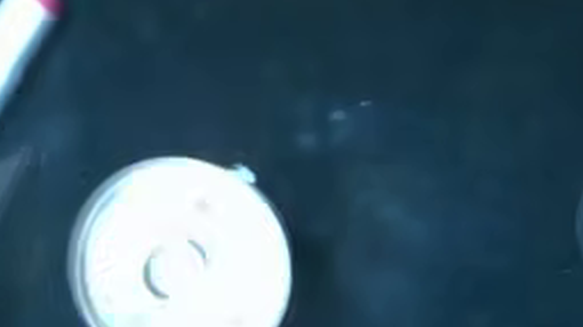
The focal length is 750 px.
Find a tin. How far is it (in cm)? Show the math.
Location: (181, 266)
Edge pixels: (69, 268), (291, 268)
Apparent size = 291 − 69 = 222 px
Real size ≈ 6.8 cm
Distance = focal length × real size / apparent size = 750 × 6.8 / 222 = 23.0 cm
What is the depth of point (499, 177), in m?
0.243
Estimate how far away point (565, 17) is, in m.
0.235
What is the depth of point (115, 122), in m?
0.257
